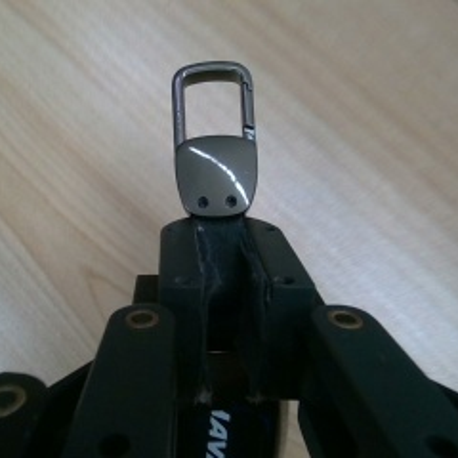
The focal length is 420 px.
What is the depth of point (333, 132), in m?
0.17
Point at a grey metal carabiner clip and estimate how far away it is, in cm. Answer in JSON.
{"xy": [214, 157], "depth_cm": 8.1}
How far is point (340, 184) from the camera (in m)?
0.17
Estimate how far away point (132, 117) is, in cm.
17.3
